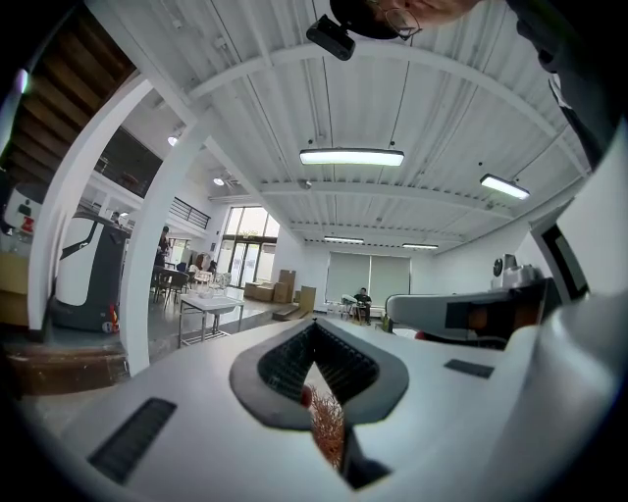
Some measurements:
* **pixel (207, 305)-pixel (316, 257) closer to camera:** Pixel (207, 305)
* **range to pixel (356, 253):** 5.25 m
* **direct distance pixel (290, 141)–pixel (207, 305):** 2.16 m
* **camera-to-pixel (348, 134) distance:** 1.46 m
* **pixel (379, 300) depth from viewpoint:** 4.96 m
